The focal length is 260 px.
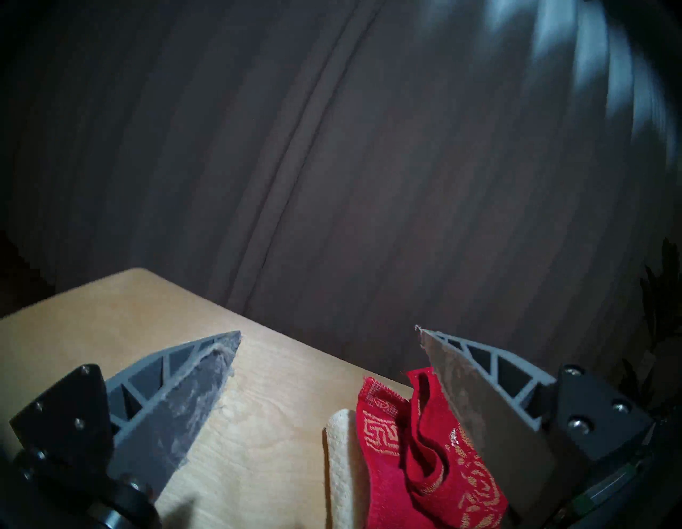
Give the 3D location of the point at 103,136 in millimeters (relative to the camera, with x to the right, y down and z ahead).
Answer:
(-981, -530, 888)

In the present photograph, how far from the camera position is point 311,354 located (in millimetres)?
425

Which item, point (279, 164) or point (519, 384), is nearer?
point (519, 384)

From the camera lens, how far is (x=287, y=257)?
0.974m

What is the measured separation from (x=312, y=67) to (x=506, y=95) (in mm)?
716

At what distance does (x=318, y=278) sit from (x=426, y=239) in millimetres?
427

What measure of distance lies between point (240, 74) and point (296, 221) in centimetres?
56.7

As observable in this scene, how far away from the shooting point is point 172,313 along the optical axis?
354 mm

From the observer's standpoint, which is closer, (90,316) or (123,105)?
(90,316)

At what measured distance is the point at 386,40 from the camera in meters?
0.819

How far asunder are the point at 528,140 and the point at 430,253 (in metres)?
0.569

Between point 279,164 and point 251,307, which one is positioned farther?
point 251,307

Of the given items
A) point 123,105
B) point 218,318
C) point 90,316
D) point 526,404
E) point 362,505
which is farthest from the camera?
point 123,105

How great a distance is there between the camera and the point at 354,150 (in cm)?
89.5

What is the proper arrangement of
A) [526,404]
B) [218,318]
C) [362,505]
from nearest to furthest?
[526,404] < [362,505] < [218,318]

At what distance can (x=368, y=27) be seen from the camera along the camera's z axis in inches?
31.85

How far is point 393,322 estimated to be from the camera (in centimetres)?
100.5

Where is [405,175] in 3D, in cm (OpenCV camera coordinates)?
(24.5, -31.1, 90.2)

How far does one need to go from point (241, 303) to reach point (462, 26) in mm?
1366

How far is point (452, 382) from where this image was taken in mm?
87

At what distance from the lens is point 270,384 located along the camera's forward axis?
0.323 m

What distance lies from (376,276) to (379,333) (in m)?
0.232

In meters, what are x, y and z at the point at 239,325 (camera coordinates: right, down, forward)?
(-0.156, 0.100, 0.406)
